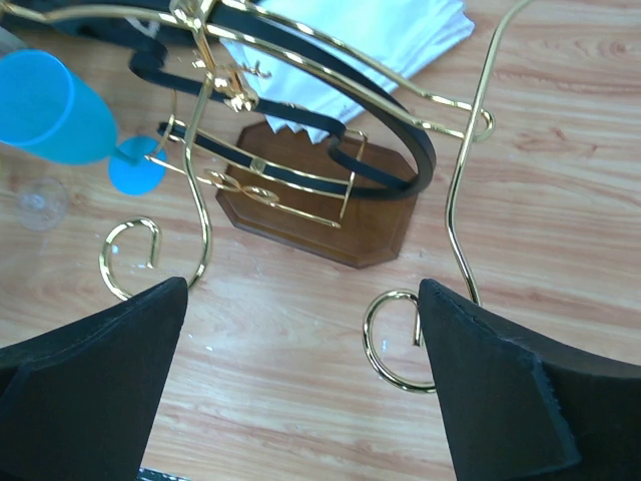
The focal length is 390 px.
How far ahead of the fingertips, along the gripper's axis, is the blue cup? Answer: 206 millimeters.
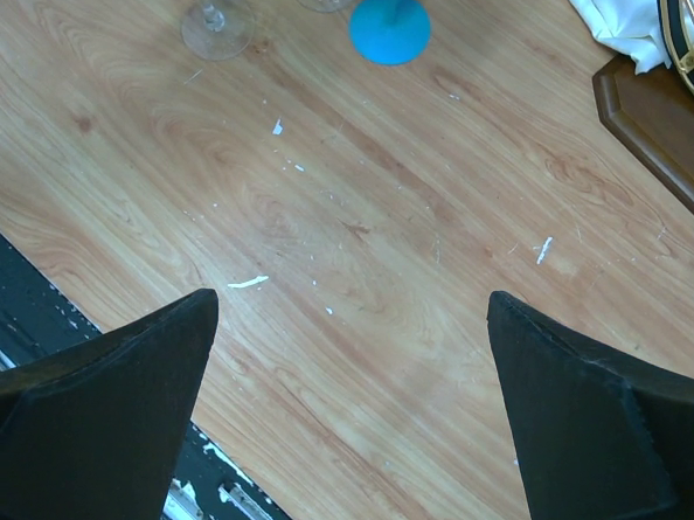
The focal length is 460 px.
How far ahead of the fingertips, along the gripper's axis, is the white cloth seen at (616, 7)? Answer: 337 millimeters.
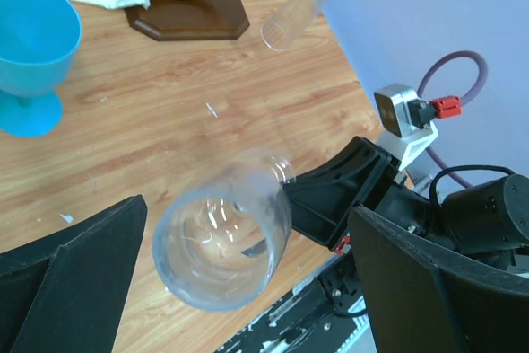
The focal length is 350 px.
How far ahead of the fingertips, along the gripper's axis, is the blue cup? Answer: 218 millimeters.
